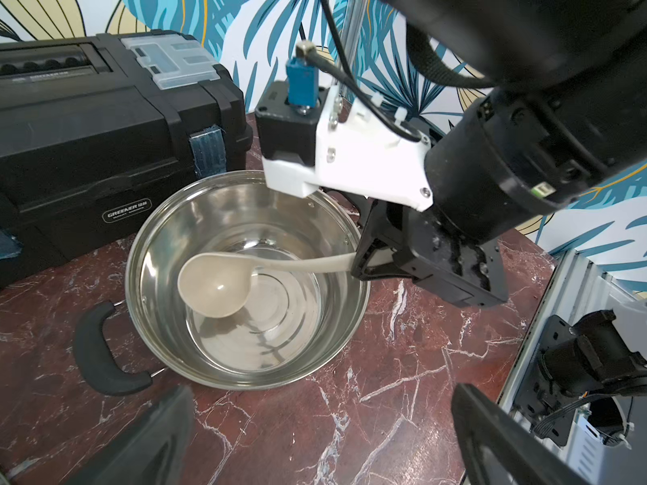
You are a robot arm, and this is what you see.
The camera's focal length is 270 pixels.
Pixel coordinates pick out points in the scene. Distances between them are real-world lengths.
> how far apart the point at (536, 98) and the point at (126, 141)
38.1 centimeters
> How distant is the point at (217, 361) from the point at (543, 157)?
36.6 centimeters
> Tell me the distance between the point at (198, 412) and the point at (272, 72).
67.8 centimeters
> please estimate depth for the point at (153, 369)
32.7 centimeters
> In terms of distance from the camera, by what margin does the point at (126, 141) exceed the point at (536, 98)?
21.7 centimeters
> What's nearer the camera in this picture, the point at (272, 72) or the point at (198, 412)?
the point at (198, 412)
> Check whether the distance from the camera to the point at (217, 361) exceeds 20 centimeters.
yes
